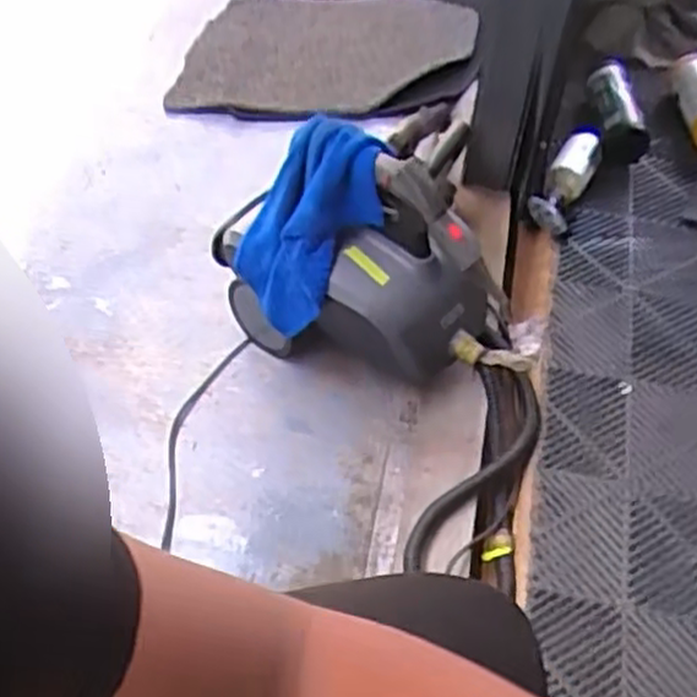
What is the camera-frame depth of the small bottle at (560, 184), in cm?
148.0
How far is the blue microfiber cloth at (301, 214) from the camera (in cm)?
118.6
